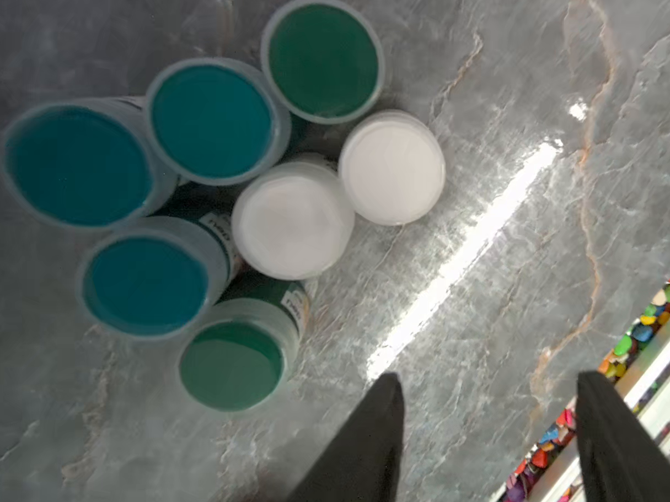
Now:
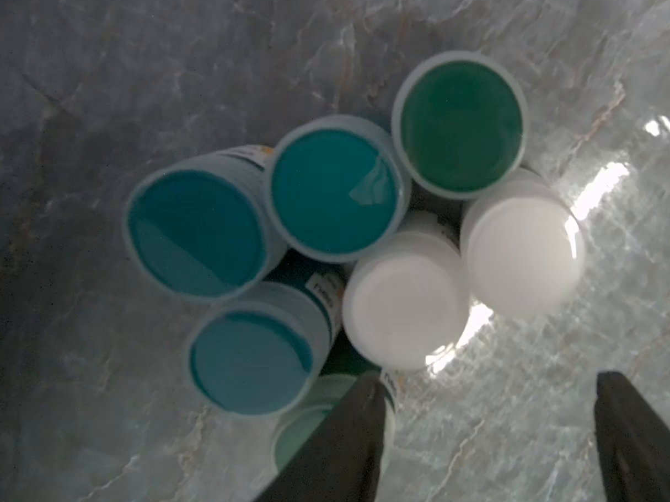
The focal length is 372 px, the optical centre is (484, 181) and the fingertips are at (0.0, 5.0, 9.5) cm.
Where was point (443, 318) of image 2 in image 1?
[328, 232]
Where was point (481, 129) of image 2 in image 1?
[341, 61]
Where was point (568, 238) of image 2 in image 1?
[429, 155]
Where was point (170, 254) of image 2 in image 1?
[53, 187]
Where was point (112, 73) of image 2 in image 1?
out of view
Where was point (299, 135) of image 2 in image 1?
[173, 71]
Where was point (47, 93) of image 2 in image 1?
out of view
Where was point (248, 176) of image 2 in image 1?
[128, 113]
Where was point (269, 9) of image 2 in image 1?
out of view
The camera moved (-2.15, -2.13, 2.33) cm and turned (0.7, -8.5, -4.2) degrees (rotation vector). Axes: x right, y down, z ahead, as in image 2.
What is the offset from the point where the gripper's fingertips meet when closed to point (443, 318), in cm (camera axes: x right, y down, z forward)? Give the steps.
Same point in image 1: (328, 232)
Lens distortion: small
Without the rotation = (328, 232) rotated by (-0.7, 8.5, 4.2) degrees = (386, 225)
Shift in y = 225 - 318 = -93 px
Pixels from centre = 225 - 181 = 44 px
Depth = (focal length · move down - pixels from centre · move ahead) / shift = (372 · (-2.13) - 44 · 2.33) / (-93) = (-792.36 - 102.52) / (-93) = -894.88 / (-93) = 9.6 cm
Right of the camera ≈ -1.0 cm
Down from the camera ≈ 3.3 cm
Offset = (right, down, depth) - fingertips = (-1.0, 3.3, 9.6) - (0.0, 5.0, 9.5) = (-1.0, -1.7, 0.1) cm
Between the fingers? maybe
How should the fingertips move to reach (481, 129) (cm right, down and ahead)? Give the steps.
Same point in image 1: (341, 61)
Lens distortion: small
Without the rotation = (341, 61) rotated by (-0.7, 8.5, 4.2) degrees = (410, 63)
Shift in x = 410 - 481 = -71 px
Pixels from centre = 410 - 484 = -74 px
Depth = (focal length · move right - pixels from centre · move ahead) / shift = (372 · (-2.15) - (-74) · 2.33) / (-71) = (-799.8 - (-172.42)) / (-71) = -627.38 / (-71) = 8.8 cm
Right of the camera = (x - centre x) · depth / focal length = (481 - 484) · 8.8 / 372 = -0.1 cm
Down from the camera = (y - centre y) · depth / focal length = (129 - 181) · 8.8 / 372 = -1.2 cm
Offset = (right, down, depth) - fingertips = (-0.1, -1.2, 8.8) - (0.0, 5.0, 9.5) = (-0.1, -6.2, -0.7) cm
Between the fingers? no
